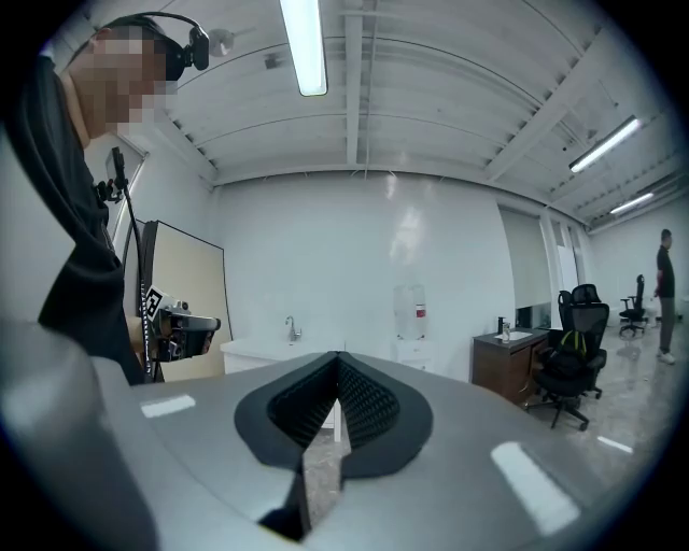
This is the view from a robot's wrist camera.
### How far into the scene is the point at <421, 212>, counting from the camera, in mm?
1770 millimeters.

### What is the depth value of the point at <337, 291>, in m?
1.672 meters.

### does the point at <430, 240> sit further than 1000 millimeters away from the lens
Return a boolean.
True

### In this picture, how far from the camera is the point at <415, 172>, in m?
1.864 meters.

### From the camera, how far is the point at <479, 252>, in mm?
1658 millimeters.

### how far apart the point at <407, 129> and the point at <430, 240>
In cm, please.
126.8 centimeters.

